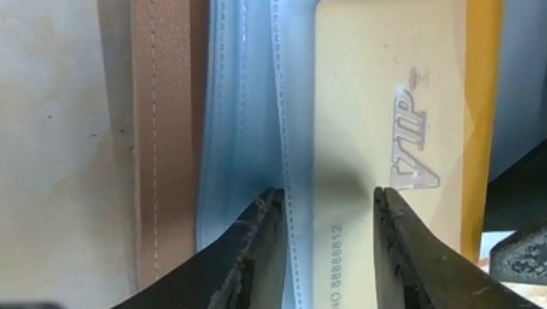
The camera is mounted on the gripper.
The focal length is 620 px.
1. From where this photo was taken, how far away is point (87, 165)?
About 5.3 inches.
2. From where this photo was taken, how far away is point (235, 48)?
About 5.3 inches.
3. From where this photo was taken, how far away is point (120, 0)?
About 5.1 inches.
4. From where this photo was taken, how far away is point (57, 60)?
About 5.0 inches.
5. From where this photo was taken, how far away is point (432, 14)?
About 5.7 inches.
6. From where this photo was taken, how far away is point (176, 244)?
About 5.8 inches.
